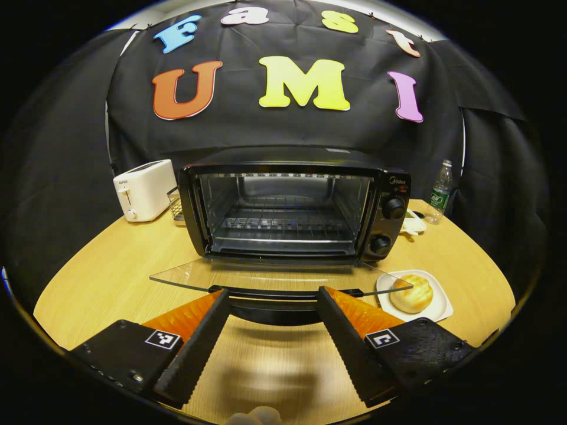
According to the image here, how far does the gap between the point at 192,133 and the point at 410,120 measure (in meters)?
0.831

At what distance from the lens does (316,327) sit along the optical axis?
19.9 cm

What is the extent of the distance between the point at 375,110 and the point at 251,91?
17.62 inches

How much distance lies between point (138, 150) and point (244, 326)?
2.516ft

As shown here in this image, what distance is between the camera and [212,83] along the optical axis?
0.473 metres

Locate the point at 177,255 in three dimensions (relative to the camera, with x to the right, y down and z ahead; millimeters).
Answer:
(-207, 95, 319)

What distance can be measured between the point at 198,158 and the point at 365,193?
557 millimetres

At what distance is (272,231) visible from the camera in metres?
0.330

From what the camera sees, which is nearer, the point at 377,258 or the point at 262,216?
the point at 377,258

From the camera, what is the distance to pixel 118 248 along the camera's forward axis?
308 mm

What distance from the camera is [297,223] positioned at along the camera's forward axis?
0.354 metres

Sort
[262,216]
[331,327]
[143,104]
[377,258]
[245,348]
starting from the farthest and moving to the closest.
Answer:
[143,104] > [262,216] > [377,258] > [245,348] > [331,327]

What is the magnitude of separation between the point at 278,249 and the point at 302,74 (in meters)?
0.643

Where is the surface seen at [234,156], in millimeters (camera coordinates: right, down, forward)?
(-77, -102, 281)

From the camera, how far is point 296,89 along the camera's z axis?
50.6cm

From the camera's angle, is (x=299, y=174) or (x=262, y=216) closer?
(x=299, y=174)

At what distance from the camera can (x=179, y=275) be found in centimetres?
26.7

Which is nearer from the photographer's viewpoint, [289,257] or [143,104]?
[289,257]

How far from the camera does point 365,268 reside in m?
0.291

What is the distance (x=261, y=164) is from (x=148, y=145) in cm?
62.1

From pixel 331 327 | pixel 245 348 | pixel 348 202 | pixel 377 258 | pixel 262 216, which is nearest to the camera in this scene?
pixel 331 327

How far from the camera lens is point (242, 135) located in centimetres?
56.0

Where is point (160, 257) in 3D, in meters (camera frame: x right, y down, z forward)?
(-0.243, 0.100, 0.307)
